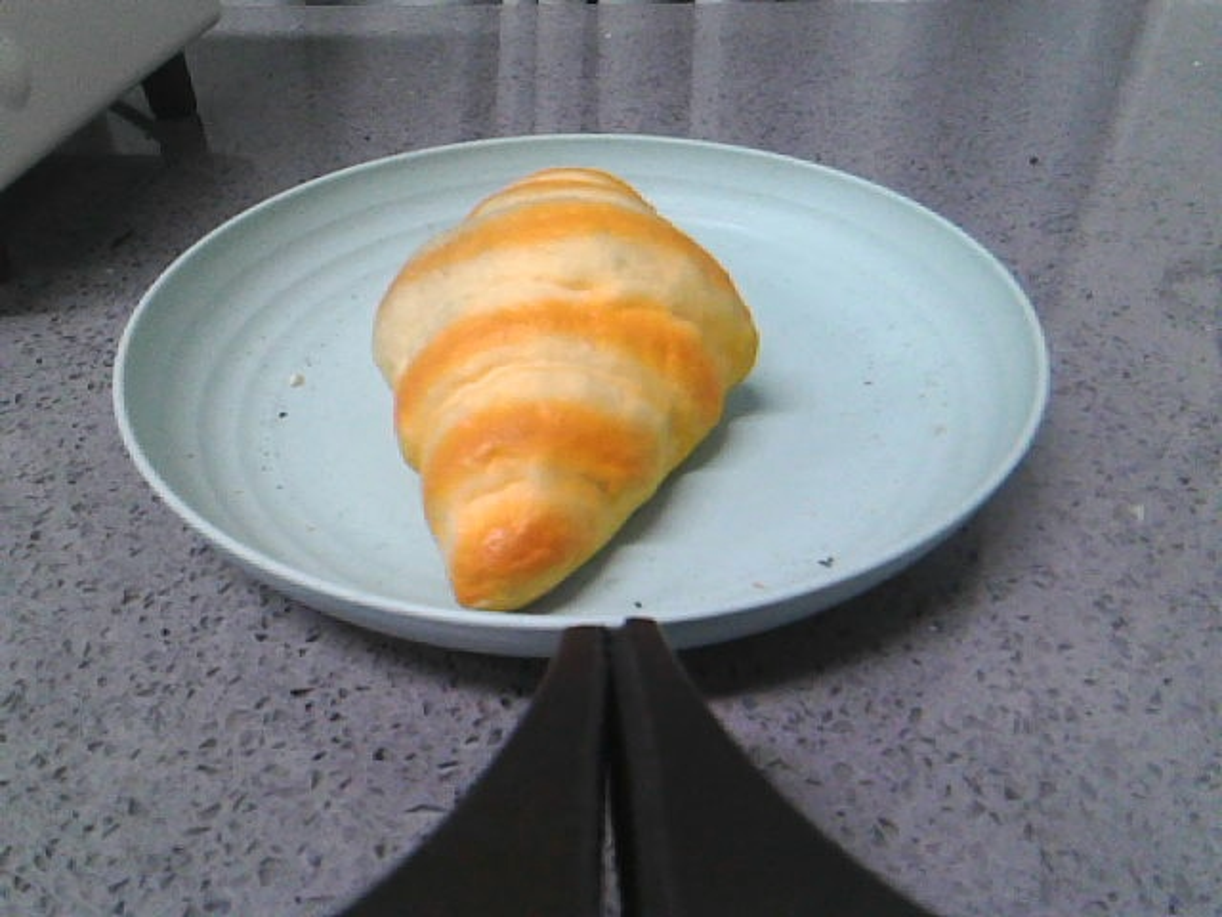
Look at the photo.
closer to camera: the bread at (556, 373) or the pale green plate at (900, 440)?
the bread
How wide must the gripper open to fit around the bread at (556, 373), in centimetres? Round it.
8 centimetres
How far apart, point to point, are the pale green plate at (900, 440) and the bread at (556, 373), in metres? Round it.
0.09 metres
